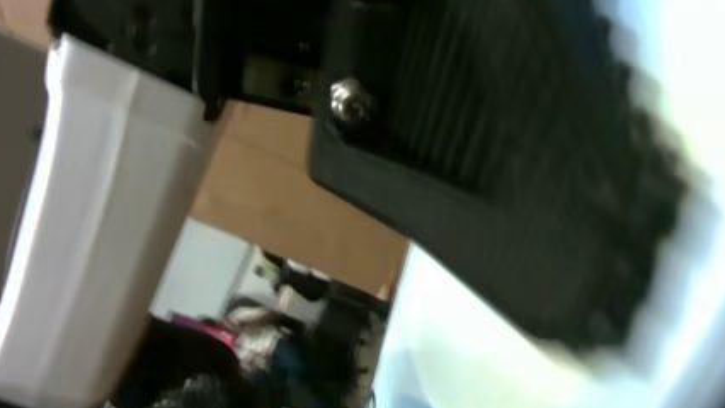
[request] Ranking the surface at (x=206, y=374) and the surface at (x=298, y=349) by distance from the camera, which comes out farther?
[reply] the surface at (x=298, y=349)
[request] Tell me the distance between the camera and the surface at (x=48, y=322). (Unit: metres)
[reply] ~0.255 m
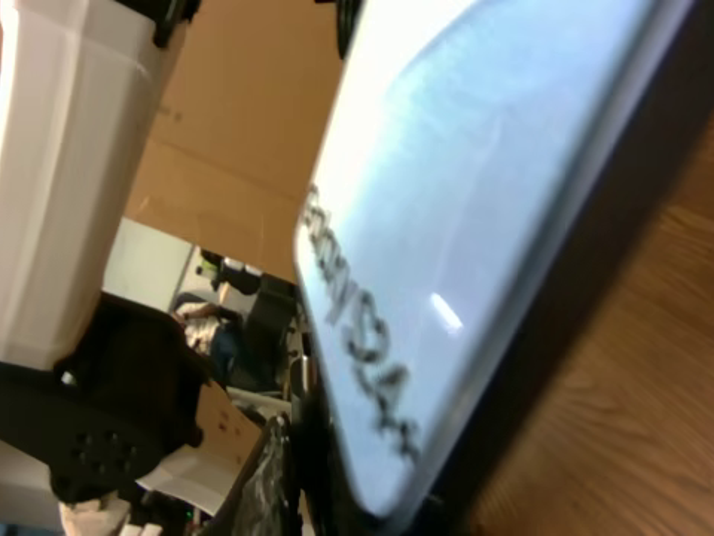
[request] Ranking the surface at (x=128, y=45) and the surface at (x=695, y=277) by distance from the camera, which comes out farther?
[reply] the surface at (x=695, y=277)
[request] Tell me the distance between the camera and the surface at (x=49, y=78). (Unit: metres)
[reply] ~0.171 m
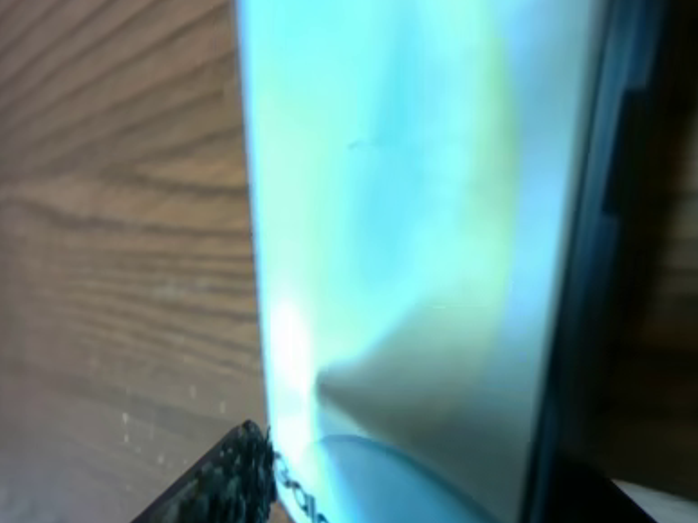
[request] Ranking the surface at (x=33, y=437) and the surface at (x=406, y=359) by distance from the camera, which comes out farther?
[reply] the surface at (x=33, y=437)
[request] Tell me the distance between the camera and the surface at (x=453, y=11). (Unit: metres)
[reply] ~0.070 m
